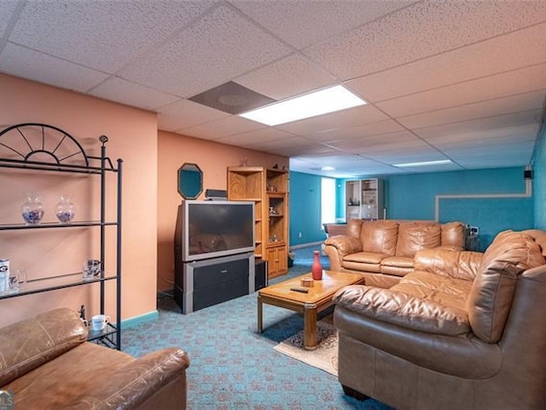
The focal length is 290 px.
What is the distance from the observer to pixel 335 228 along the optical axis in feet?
21.8

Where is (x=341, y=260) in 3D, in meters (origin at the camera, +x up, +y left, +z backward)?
(-0.81, -1.00, -4.31)

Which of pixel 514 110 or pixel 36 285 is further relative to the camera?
pixel 514 110

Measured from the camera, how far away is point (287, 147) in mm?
4944

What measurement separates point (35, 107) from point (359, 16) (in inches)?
96.1

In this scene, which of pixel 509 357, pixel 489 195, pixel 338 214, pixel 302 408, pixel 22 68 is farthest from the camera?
pixel 338 214

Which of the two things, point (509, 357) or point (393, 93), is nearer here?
point (509, 357)

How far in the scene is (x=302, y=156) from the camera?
585 cm

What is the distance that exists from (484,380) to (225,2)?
2.14 m

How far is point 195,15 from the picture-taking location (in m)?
1.49

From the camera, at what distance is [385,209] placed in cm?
934

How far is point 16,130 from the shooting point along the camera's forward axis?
2141 millimetres

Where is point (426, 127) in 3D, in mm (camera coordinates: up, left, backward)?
(953, -1883, -3666)

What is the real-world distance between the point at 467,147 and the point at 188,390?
17.5 feet

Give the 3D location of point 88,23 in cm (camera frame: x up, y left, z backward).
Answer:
(97, 99, -153)

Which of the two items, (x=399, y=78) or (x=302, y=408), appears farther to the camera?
(x=399, y=78)

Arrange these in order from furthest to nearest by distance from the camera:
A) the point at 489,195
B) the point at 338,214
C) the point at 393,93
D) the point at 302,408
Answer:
the point at 338,214 > the point at 489,195 > the point at 393,93 > the point at 302,408

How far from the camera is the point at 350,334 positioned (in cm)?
175

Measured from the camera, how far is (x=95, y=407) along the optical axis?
0.87 meters

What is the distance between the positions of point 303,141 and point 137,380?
3.92 metres

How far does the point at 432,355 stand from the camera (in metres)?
1.48

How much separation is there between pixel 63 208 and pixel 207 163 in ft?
7.55

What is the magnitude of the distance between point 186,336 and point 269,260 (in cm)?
227
